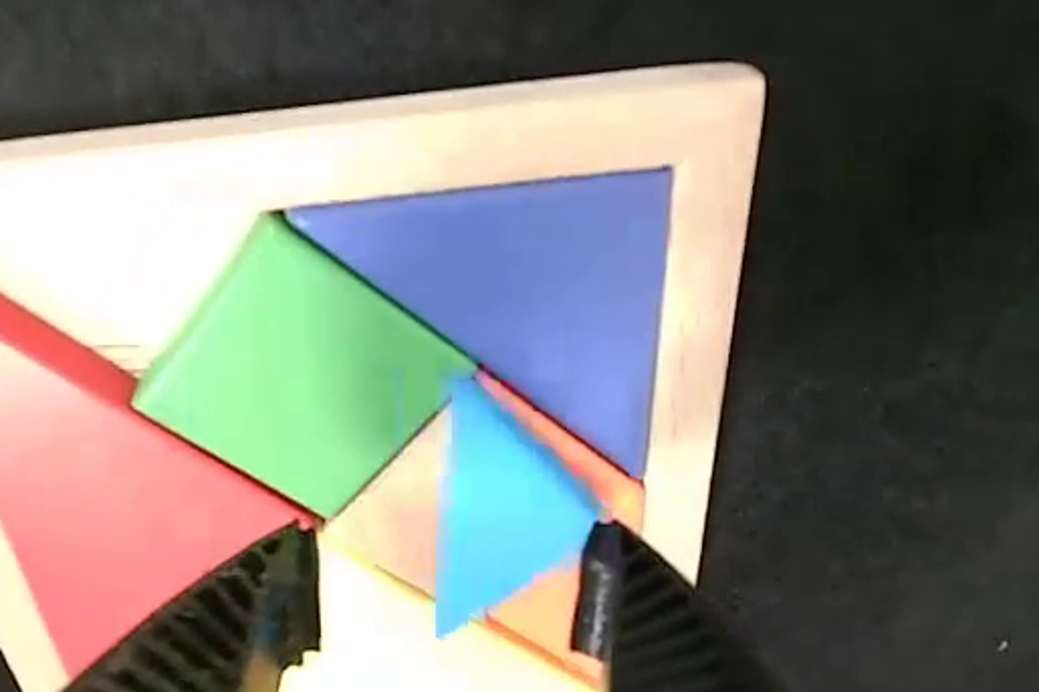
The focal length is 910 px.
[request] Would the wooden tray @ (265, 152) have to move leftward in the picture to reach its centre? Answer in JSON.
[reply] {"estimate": "no"}
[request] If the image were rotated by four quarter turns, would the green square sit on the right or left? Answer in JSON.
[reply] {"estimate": "left"}
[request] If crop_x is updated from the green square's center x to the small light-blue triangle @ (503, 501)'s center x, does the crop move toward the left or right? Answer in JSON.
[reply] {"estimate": "right"}
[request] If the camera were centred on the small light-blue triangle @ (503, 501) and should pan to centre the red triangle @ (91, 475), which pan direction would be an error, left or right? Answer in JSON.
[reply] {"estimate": "right"}
